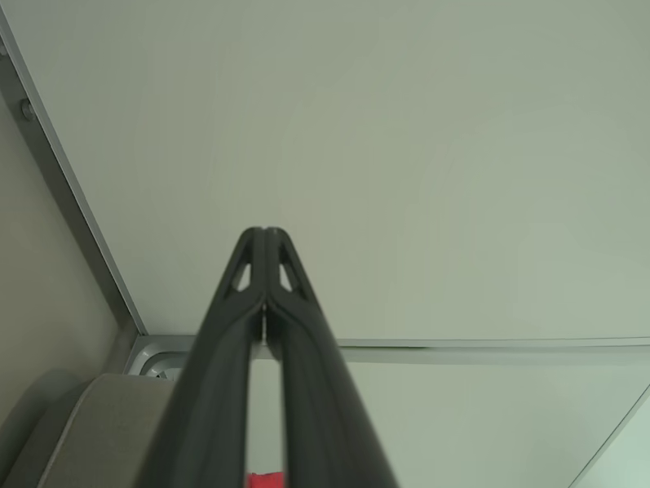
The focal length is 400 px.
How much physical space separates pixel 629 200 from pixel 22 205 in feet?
3.13

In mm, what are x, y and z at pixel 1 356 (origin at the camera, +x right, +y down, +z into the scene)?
(-493, 177, 540)

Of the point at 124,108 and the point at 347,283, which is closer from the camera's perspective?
the point at 124,108

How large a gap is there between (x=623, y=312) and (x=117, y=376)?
92.0 cm

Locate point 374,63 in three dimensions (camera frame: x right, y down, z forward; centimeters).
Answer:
(6.6, -23.6, 52.2)

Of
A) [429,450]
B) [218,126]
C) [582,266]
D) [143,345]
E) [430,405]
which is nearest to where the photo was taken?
[218,126]

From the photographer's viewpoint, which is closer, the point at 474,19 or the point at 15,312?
the point at 474,19

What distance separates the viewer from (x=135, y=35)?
48.0cm

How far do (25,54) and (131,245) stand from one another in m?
0.36

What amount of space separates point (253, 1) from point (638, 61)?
479 mm

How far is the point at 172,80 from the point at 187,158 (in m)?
0.13

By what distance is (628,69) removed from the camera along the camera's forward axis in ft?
1.75

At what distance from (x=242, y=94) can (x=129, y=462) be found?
0.53 meters

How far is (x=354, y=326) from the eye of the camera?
87.5cm

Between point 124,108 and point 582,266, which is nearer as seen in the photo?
point 124,108

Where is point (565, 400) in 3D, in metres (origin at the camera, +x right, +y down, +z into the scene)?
(0.537, 0.351, 1.009)

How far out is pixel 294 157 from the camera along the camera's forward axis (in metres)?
0.61

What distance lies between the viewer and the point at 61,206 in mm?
679

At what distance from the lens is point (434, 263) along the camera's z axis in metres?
0.76

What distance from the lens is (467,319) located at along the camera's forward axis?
85.7 centimetres

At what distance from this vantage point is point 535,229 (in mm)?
700

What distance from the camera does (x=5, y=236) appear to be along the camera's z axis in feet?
1.79

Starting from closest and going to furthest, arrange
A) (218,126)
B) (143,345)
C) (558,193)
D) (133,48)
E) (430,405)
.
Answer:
(133,48) → (218,126) → (558,193) → (143,345) → (430,405)
